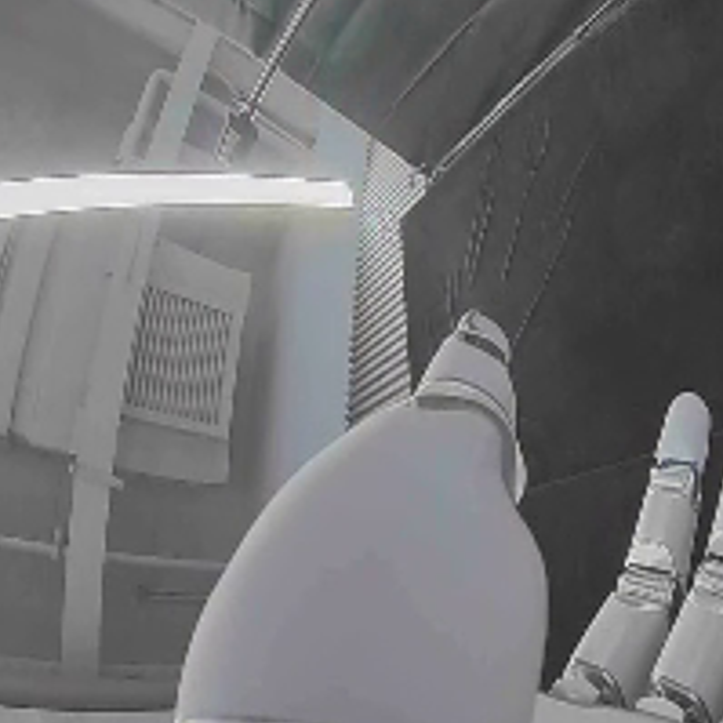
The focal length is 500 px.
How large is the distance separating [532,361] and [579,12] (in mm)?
741

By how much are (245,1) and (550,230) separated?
95.2 centimetres

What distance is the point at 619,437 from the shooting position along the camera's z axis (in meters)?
0.78

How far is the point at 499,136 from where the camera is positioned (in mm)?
1133

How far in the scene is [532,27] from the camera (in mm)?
1096

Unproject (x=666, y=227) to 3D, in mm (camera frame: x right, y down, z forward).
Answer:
(523, -206, 737)

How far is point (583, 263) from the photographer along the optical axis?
88.1cm

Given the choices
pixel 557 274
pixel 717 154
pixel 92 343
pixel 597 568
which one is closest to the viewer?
pixel 717 154

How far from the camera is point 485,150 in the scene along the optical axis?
1.17 m

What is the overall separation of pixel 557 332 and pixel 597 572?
0.39m

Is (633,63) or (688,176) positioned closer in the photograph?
(688,176)

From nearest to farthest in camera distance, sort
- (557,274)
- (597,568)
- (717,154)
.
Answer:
(717,154), (597,568), (557,274)

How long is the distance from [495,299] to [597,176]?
314 millimetres

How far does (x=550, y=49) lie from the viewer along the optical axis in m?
1.12

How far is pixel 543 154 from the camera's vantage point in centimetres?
100.7

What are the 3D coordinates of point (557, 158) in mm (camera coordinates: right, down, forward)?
(402, -363, 968)

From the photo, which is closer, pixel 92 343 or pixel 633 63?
pixel 633 63

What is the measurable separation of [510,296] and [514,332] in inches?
2.87

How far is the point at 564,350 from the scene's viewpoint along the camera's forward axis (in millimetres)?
899

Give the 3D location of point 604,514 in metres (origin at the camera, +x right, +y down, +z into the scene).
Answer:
(0.437, 0.226, 0.797)

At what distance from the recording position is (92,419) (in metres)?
1.66

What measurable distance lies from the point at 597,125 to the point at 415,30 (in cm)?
53.0
